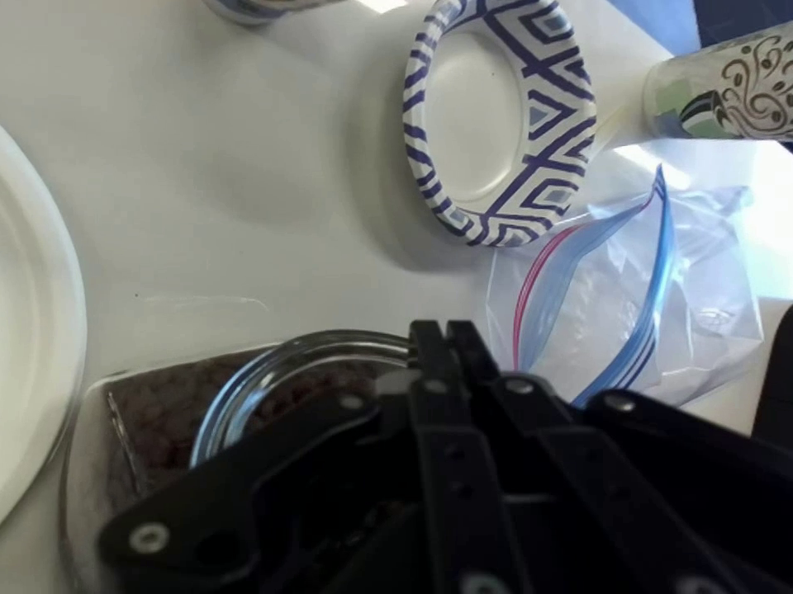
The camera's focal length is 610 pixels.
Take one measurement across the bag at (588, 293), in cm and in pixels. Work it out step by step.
Actual size ~ 17.4 cm
Endpoints: (488, 302), (748, 279)
Size in the image = sqrt((748 - 488)**2 + (302 - 279)**2) = 261 px
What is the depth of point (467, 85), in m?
0.367
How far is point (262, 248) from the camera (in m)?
0.307
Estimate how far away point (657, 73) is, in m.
0.464
